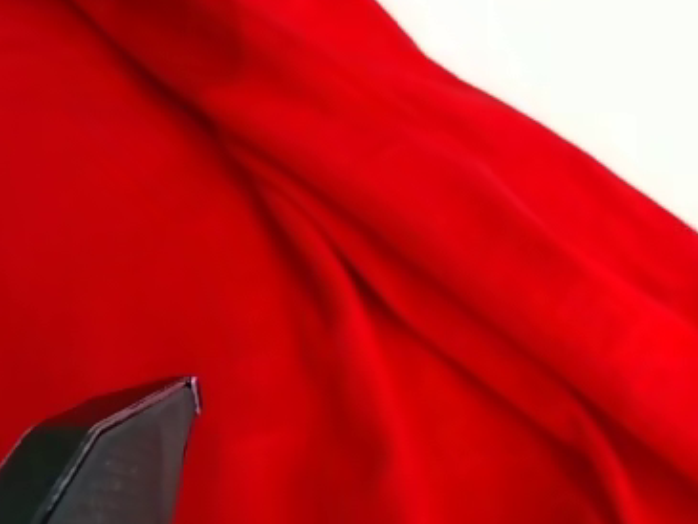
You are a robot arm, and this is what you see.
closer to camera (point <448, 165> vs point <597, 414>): Point <597, 414>
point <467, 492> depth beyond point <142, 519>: 50 mm
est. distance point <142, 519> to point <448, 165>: 107 mm
